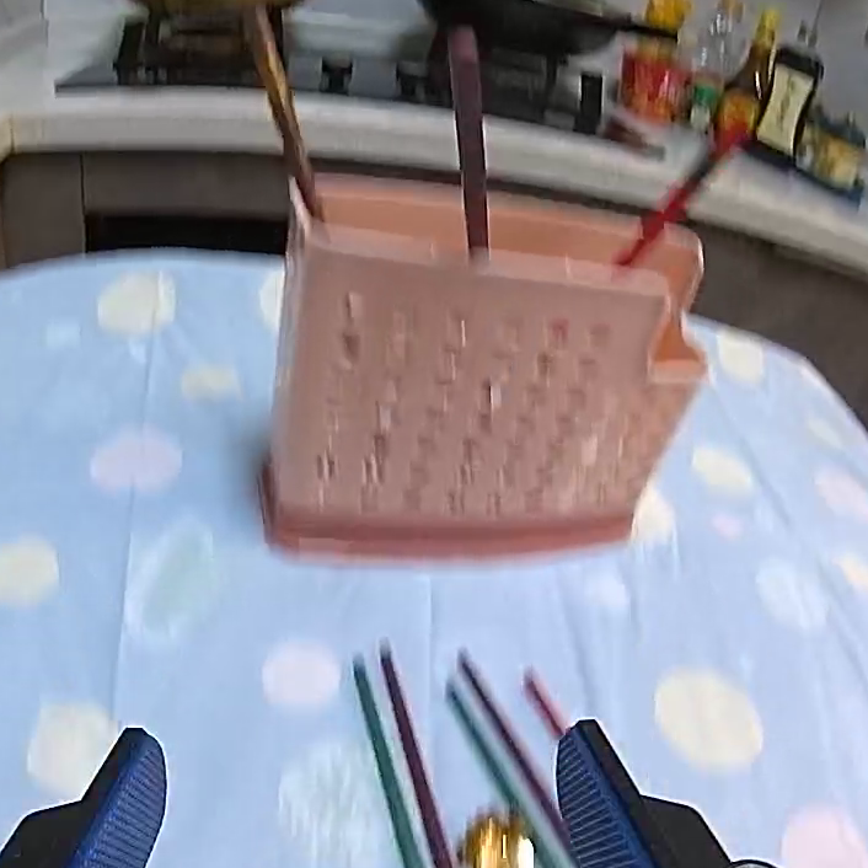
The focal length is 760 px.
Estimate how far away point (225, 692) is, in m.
0.27
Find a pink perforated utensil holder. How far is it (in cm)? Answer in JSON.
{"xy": [460, 405], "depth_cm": 28.1}
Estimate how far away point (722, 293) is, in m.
0.87
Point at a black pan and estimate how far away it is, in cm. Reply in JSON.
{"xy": [521, 11], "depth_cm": 78.6}
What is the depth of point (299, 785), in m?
0.25
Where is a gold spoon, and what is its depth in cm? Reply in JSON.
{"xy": [493, 850], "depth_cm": 23.2}
